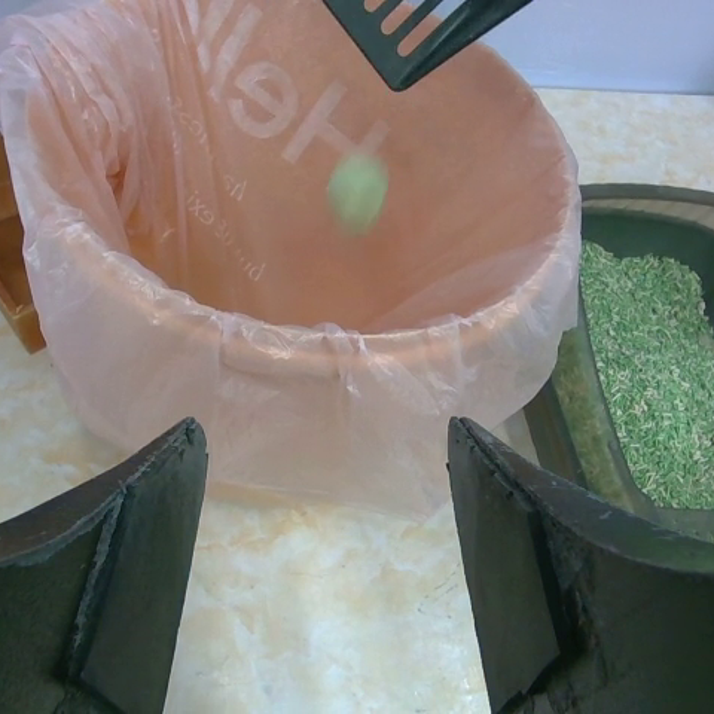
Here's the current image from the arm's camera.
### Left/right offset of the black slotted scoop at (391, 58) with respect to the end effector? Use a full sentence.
I need to move sideways to line up with the black slotted scoop at (391, 58), and the move is 2.6 centimeters to the right.

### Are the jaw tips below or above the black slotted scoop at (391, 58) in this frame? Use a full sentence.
The jaw tips appear below the black slotted scoop at (391, 58) in the frame.

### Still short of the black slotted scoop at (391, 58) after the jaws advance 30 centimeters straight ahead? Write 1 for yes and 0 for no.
0

